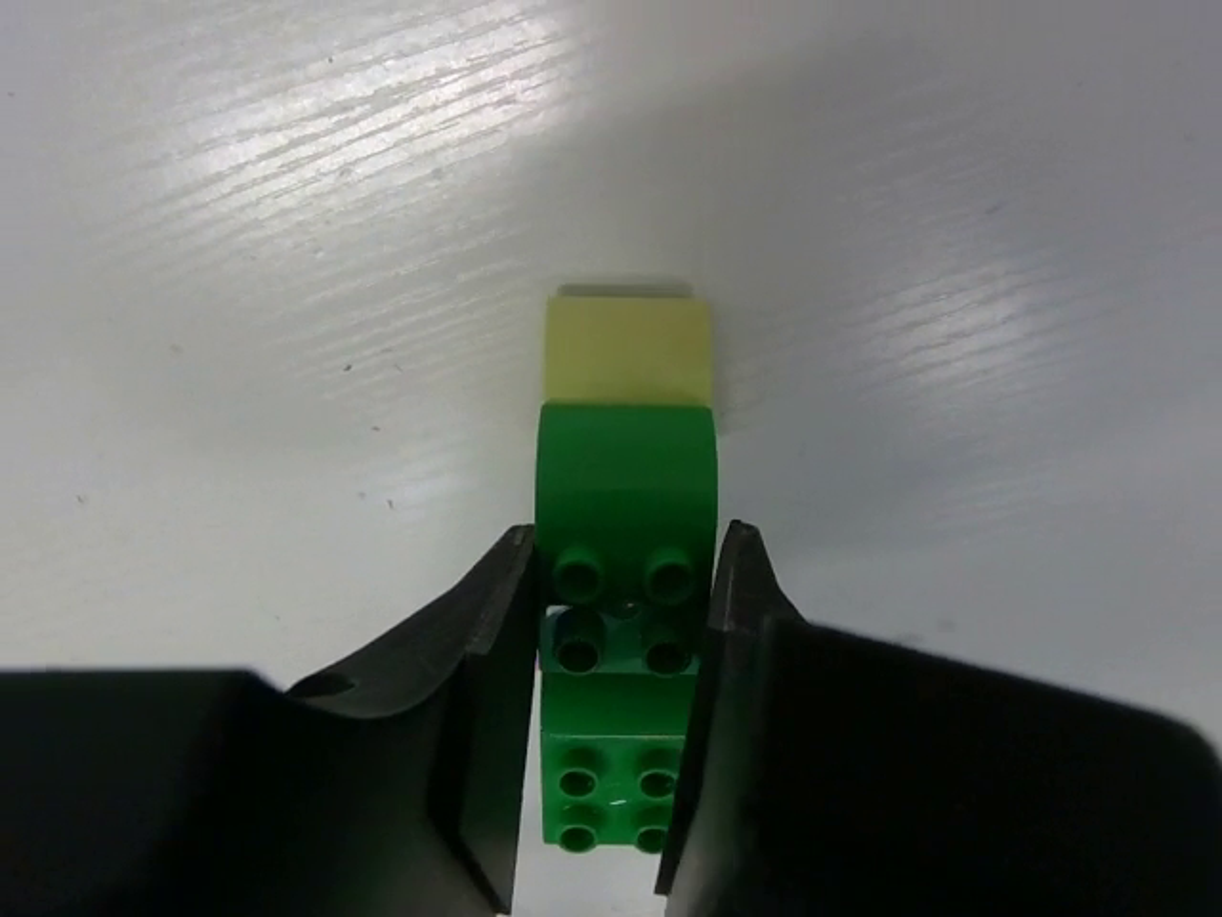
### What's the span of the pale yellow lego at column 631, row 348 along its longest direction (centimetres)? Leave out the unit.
3.2

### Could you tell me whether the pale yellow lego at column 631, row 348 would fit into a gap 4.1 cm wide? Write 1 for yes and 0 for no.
1

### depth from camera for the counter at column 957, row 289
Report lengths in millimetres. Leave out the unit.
152

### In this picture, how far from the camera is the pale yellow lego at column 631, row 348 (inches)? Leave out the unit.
5.6

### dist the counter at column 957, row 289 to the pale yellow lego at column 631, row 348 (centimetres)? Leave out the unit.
6.9

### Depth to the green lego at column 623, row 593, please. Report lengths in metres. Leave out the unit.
0.134

